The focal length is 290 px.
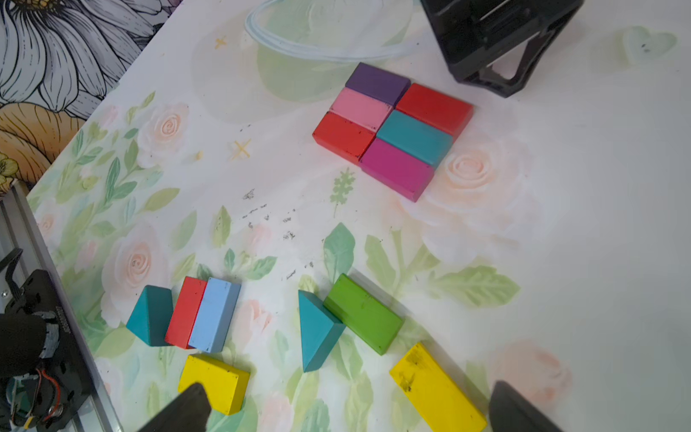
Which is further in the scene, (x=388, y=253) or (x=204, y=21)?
(x=204, y=21)

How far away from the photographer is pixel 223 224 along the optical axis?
310mm

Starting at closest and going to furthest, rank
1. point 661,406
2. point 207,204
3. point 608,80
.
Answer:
point 661,406 → point 608,80 → point 207,204

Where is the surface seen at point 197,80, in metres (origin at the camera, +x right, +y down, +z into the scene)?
(-0.205, -0.173, 0.405)

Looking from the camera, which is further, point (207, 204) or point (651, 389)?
point (207, 204)

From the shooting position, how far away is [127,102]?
44.6 cm

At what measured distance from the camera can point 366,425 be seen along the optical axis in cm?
20.6

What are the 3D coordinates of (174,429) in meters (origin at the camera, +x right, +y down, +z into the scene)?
(-0.045, 0.053, 0.073)

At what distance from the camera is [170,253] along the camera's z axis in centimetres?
32.2

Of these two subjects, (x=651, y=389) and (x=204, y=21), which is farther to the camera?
(x=204, y=21)

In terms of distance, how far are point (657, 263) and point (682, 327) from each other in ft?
0.121

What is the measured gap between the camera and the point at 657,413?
0.160 m

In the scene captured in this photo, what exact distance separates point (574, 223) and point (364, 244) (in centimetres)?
15.7

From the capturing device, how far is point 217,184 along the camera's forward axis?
331 mm

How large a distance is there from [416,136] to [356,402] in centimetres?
20.9

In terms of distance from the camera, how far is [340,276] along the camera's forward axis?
0.233 metres

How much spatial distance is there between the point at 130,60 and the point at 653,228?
0.707m

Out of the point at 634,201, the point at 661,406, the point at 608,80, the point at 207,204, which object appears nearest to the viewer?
the point at 661,406

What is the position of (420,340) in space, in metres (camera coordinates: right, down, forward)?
(0.057, 0.088, 0.212)

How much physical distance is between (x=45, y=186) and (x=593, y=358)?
0.699 meters

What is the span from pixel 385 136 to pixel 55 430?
43.3 centimetres

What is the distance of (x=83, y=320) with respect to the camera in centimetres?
33.5

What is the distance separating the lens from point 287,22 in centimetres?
38.1
